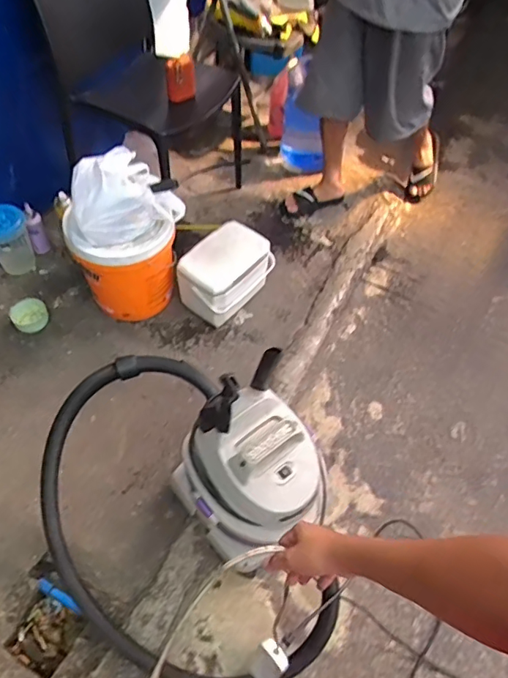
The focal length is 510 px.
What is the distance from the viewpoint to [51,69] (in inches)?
57.70

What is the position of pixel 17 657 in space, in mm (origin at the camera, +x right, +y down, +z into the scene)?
(-527, 711, 1138)

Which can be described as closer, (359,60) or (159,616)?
(159,616)

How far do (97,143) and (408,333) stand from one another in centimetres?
120.5

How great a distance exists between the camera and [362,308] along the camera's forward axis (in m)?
1.71

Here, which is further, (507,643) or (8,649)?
(8,649)

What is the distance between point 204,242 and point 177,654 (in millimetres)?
1074

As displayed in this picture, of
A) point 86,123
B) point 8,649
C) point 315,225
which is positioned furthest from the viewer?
point 315,225

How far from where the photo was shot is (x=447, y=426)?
152.2 centimetres

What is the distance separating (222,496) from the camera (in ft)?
3.29

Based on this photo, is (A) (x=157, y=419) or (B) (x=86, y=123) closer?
(A) (x=157, y=419)

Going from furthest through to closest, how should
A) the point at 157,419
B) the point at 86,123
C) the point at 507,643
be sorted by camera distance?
the point at 86,123, the point at 157,419, the point at 507,643

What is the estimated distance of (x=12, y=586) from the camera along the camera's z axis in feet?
3.93

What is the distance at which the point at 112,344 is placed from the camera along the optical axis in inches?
60.94

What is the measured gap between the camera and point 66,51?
1.45 metres

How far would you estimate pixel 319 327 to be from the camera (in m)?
1.63

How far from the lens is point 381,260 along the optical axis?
1.84 meters

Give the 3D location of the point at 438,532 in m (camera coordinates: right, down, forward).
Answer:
(0.472, 0.494, 1.302)

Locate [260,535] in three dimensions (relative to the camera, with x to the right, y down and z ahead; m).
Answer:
(0.014, 0.392, 1.016)

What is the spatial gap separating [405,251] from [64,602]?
153.9 cm

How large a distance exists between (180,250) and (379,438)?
0.95 metres

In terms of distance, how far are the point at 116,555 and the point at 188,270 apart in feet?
2.57

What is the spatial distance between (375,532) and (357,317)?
694mm
